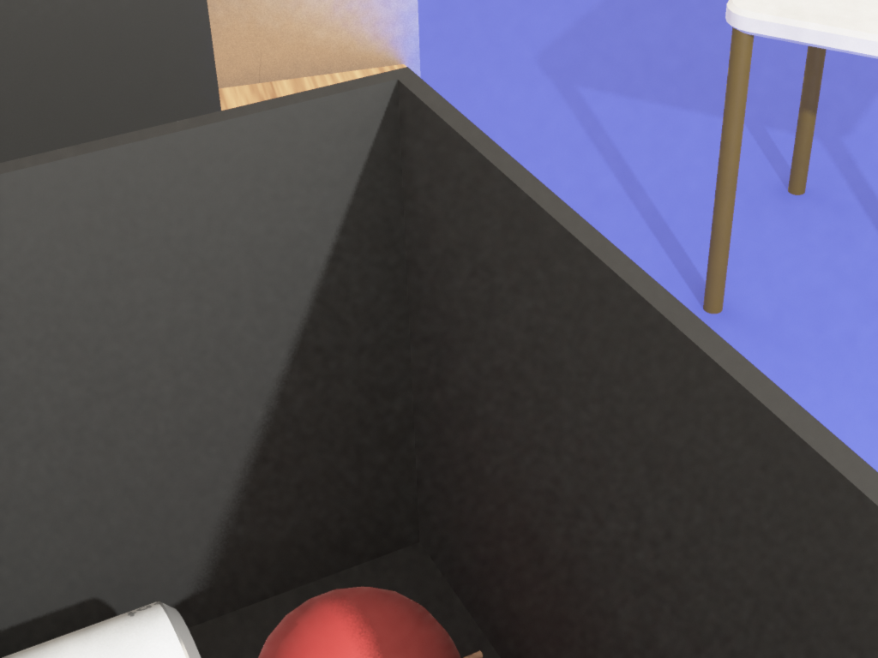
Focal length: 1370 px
Nearer to camera: point (422, 517), or point (122, 484)?
point (122, 484)
please estimate depth for point (260, 576)
(Unit: m)
0.557 m
In terms of distance to the camera, which is greater: point (92, 25) or point (784, 293)?
point (784, 293)
Range to point (844, 38) (m)?
1.649 m
Point (650, 176) — depth (m)?
2.295 m
Based on this photo, what's the distance between point (260, 576) and point (92, 25) (m)?
0.226 m
Please estimate how far point (122, 484) lies from point (422, 517). (Unit: m)
0.135 m
